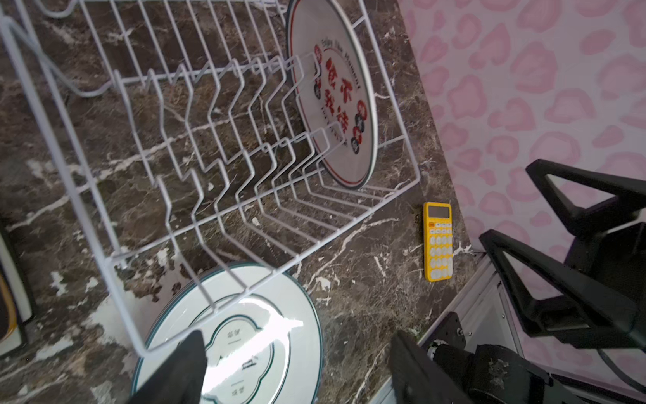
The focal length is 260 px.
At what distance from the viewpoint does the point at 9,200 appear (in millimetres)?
192

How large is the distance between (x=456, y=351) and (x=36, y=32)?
0.665 metres

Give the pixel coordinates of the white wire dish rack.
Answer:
(66, 108)

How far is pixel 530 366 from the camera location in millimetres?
397

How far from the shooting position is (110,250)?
0.232m

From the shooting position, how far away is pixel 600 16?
45.8 centimetres

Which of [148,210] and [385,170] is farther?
[385,170]

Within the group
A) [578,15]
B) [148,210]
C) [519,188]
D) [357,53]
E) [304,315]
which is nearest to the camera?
[357,53]

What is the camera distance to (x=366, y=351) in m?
0.413

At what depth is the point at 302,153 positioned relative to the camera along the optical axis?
0.379 meters

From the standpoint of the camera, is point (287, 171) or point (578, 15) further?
point (578, 15)

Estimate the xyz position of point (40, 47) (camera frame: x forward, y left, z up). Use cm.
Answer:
(21.0, 26.1, 13.3)

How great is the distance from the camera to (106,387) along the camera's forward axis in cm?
22.0

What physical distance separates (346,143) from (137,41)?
0.255m

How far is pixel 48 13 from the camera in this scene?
216 mm

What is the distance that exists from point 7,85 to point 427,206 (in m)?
0.583

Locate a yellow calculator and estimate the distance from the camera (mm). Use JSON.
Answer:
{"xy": [437, 241], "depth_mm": 533}

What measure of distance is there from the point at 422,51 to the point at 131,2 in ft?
1.986

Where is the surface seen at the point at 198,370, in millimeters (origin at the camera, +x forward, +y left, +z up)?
(84, 42, -52)
